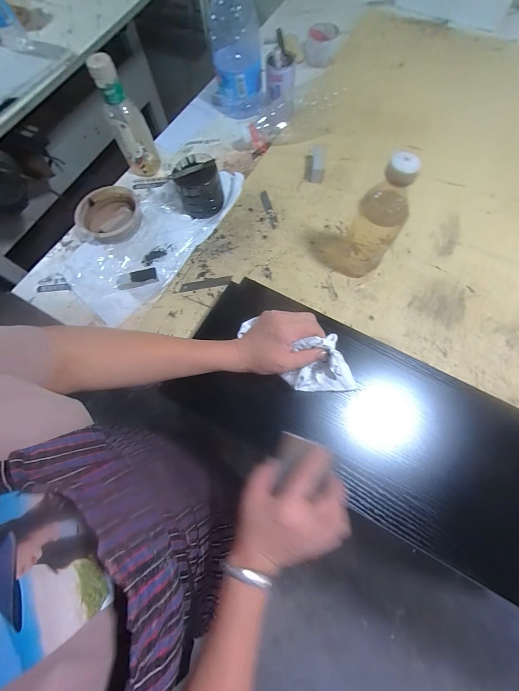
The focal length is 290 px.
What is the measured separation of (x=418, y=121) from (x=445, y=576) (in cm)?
140.6

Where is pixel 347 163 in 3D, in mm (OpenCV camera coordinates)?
(203, -421, 653)

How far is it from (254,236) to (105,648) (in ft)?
1.895

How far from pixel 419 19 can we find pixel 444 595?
5.904 feet

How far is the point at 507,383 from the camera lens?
1.537 feet

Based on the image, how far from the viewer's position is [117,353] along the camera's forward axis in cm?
34.5

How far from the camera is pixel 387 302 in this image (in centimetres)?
52.3

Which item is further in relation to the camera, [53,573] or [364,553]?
[364,553]

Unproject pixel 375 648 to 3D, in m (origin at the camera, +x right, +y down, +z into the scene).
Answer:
(0.412, 1.075, 1.069)

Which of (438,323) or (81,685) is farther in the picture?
(438,323)

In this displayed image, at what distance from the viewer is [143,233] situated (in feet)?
2.053

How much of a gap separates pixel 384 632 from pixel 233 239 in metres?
1.413

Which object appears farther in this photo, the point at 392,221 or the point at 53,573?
the point at 392,221

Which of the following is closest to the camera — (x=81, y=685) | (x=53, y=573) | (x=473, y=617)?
(x=81, y=685)

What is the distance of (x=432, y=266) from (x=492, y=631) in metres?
1.269

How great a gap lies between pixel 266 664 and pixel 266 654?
0.029 metres

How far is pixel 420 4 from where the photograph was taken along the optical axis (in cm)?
79.5

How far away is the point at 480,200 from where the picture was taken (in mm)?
592

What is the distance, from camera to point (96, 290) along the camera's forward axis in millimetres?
579

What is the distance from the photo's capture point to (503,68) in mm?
705

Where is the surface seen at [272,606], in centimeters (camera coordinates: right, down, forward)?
(5.1, 100.7, 116.3)

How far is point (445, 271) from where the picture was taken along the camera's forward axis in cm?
54.0

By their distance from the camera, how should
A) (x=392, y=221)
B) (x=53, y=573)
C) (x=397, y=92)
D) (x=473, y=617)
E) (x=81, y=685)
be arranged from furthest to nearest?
1. (x=473, y=617)
2. (x=397, y=92)
3. (x=392, y=221)
4. (x=53, y=573)
5. (x=81, y=685)
